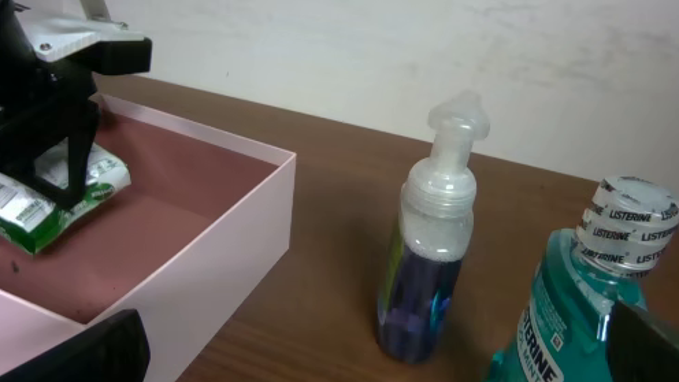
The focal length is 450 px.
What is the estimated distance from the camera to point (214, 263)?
0.261 metres

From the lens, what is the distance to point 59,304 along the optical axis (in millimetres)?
310

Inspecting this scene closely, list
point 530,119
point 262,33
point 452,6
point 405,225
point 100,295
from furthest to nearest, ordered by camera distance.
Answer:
point 262,33, point 530,119, point 452,6, point 100,295, point 405,225

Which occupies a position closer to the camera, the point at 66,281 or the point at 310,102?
the point at 66,281

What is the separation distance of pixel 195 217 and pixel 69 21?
7.35 inches

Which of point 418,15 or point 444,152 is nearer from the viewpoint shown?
point 444,152

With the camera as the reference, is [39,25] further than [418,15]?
No

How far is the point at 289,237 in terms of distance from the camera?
0.385 meters

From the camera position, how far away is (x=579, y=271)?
18.6 cm

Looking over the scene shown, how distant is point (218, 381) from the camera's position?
277 millimetres

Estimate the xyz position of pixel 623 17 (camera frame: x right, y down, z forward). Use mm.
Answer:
(325, -198, 480)

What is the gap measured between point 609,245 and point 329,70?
491mm

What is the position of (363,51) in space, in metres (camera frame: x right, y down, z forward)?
(0.032, -0.186, 0.583)

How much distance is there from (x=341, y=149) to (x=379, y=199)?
0.385ft

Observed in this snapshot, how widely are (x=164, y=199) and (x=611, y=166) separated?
1.793 feet

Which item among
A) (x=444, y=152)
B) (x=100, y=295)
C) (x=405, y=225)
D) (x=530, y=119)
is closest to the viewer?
(x=444, y=152)

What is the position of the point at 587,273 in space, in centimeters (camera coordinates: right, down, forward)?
(10.5, 3.5, 18.3)

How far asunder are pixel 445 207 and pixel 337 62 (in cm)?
40.7

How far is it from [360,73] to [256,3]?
168 millimetres

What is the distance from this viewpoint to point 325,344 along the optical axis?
0.308 m

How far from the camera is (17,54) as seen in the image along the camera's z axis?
23.6 cm

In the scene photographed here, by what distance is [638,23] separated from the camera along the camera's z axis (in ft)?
1.572

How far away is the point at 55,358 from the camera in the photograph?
7.4 cm
